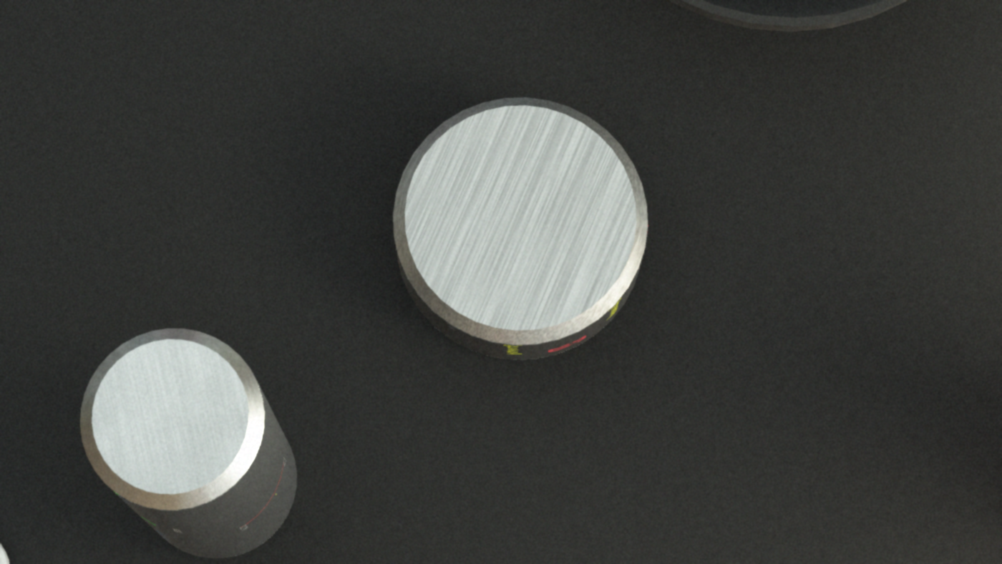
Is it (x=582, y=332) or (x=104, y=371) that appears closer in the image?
(x=104, y=371)

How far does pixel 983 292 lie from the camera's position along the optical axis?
0.87 metres

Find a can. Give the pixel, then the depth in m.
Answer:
(519, 227), 0.838 m

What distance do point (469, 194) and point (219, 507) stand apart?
15.6cm

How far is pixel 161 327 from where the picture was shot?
0.86 meters

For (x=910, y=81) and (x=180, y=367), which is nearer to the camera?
(x=180, y=367)

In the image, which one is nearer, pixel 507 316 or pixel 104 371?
pixel 104 371

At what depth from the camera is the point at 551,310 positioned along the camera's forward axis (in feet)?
2.73

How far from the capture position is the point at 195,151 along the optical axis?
879 mm

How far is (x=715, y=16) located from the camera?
0.83 meters

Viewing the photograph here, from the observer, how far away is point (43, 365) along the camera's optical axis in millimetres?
862

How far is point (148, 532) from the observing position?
33.48 inches

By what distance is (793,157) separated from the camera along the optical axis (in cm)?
88.0

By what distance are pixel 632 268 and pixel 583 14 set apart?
0.345ft

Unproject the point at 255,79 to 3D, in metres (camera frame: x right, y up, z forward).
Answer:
(-0.086, 0.071, 0.885)

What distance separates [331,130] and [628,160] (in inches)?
4.27

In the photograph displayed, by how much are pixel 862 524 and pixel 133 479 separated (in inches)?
10.38

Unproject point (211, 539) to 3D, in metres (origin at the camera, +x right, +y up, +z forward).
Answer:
(-0.091, -0.081, 0.793)
